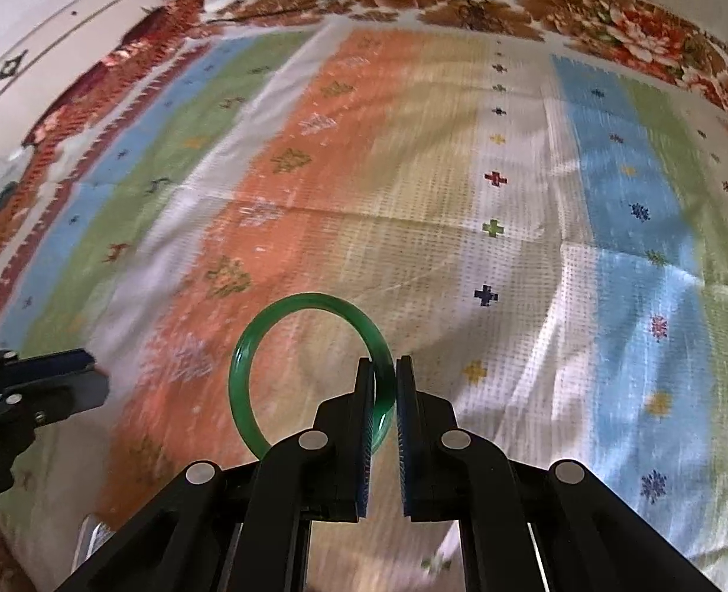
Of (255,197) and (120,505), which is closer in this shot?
(120,505)

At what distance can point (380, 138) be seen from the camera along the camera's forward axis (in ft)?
1.08

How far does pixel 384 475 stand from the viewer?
0.623 ft

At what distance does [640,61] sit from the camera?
0.41 m

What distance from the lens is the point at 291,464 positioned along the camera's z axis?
0.07 meters

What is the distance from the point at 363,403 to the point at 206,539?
0.180 ft

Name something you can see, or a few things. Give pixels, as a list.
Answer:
- smooth green bangle (297, 364)

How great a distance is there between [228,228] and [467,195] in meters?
0.20

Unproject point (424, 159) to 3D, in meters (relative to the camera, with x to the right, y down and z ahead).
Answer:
(0.053, -0.122, 0.307)

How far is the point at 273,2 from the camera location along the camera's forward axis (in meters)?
0.61

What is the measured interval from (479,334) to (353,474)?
0.17 m

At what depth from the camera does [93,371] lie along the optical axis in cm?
12.8

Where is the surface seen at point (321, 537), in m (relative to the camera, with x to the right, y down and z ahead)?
(-0.027, 0.137, 0.172)

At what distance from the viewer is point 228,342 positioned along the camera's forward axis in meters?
0.24

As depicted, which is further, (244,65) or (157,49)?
(157,49)

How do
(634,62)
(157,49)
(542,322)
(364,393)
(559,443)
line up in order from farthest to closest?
(157,49)
(634,62)
(542,322)
(559,443)
(364,393)

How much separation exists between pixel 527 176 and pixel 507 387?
191 millimetres

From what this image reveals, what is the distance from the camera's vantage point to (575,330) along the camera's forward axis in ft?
0.70
